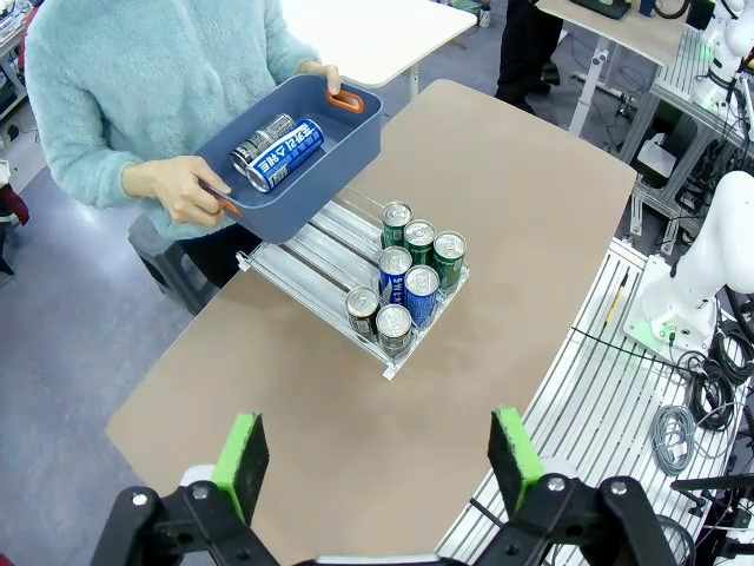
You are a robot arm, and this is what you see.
1. An arm moving in from the image's right side grabs the first object it reaches horizontally. Which is it, the blue can near (295, 147) or the dark beverage can near (449, 242)?
the dark beverage can
2. If this photo were mirrored left-to-right, would the blue can near (295, 147) appear on the right or left of the dark beverage can near (449, 242)?
right
